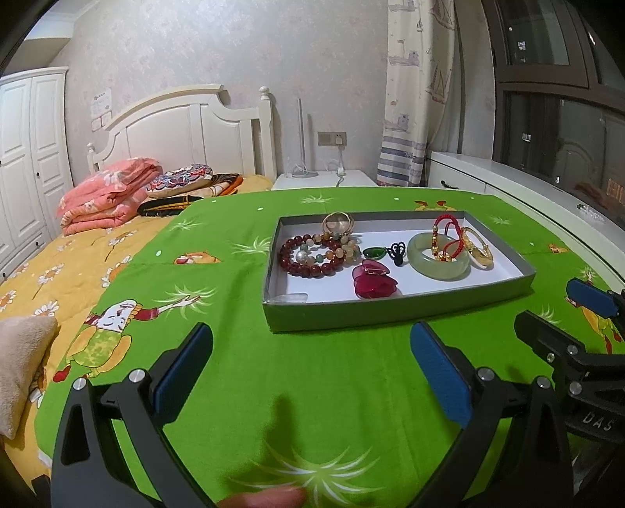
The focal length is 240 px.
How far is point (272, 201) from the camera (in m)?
0.486
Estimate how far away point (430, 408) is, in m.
0.125
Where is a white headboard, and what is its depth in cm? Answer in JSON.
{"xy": [183, 126], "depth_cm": 121.0}
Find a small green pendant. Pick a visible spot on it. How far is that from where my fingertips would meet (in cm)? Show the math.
Where the fingertips would meet: pixel (311, 320), depth ~ 13.1 cm
Small green pendant: pixel (374, 253), depth ~ 28.3 cm
Forward = object depth - fingertip depth = 28.3 - 13.1 = 15.2 cm
Right of the fingertips ~ 7.5 cm
Down from the fingertips ~ -4.0 cm
Total distance = sqrt(forward**2 + right**2 + down**2) = sqrt(15.2**2 + 7.5**2 + (-4.0)**2) = 17.4 cm
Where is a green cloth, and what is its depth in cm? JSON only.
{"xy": [343, 403], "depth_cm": 13.8}
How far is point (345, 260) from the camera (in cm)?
27.5
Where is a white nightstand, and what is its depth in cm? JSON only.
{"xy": [326, 179], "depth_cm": 124.8}
